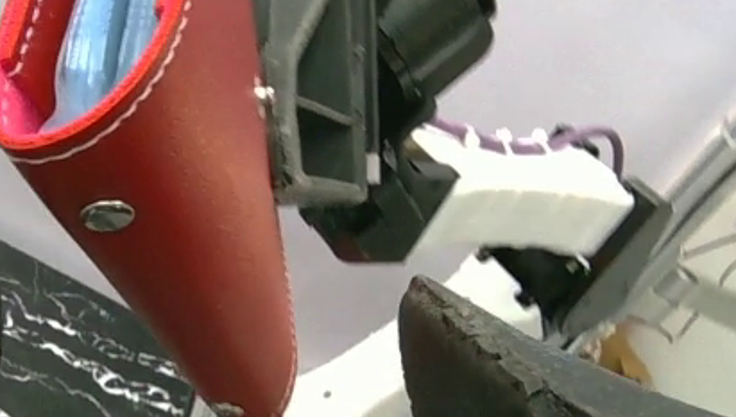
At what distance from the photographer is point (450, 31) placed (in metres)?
0.340

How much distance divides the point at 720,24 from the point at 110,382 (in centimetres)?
62.8

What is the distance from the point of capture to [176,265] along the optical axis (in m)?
0.108

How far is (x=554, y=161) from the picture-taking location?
0.523 metres

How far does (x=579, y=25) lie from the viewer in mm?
729

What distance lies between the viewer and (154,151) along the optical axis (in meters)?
0.090

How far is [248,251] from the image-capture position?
4.89 inches

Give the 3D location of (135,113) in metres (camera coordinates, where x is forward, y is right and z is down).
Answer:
(0.084, -0.026, -0.011)

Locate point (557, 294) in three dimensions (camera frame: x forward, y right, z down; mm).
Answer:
(579, 128, 60)

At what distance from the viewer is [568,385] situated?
0.317 ft

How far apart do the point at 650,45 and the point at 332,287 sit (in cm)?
38.1

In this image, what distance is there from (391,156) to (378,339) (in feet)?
0.791

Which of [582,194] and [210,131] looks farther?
[582,194]

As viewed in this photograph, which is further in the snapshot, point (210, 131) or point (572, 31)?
point (572, 31)

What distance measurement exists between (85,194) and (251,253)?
41 mm

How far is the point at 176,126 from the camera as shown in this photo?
0.092 m

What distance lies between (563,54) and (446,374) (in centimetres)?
65.5

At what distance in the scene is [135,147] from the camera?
87 millimetres

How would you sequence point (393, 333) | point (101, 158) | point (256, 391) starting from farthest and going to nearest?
point (393, 333)
point (256, 391)
point (101, 158)

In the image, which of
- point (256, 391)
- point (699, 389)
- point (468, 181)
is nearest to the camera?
point (256, 391)

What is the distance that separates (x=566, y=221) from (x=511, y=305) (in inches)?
3.36

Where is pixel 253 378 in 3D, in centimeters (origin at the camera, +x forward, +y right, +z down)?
(14.9, -2.2, 3.3)

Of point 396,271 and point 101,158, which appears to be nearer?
point 101,158
